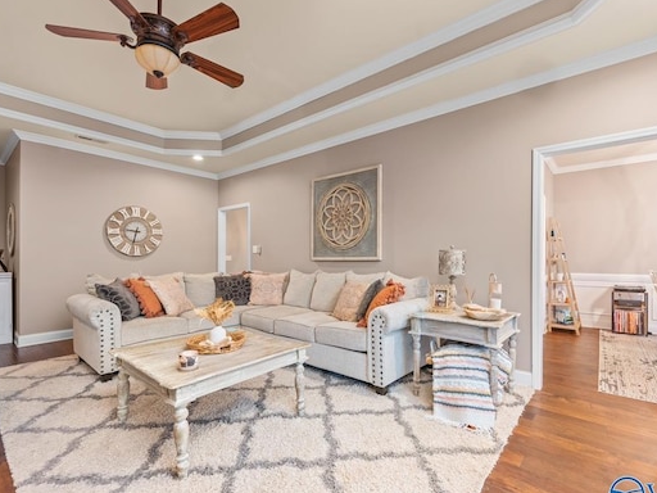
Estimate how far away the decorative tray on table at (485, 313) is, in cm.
246.3
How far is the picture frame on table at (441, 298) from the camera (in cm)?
281.2
